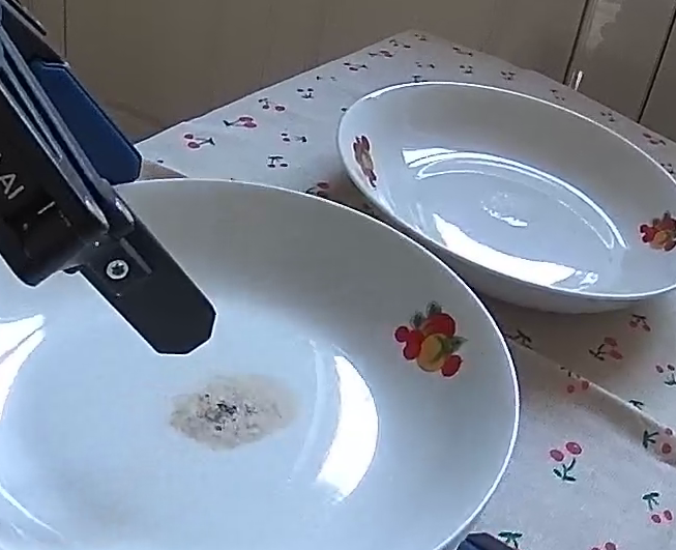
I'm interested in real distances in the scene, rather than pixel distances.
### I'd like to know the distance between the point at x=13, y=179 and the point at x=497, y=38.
73.2 cm.

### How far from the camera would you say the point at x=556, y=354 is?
30.2 cm.

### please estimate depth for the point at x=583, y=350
30.7 cm.

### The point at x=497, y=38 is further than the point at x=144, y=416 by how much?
55.6 cm.

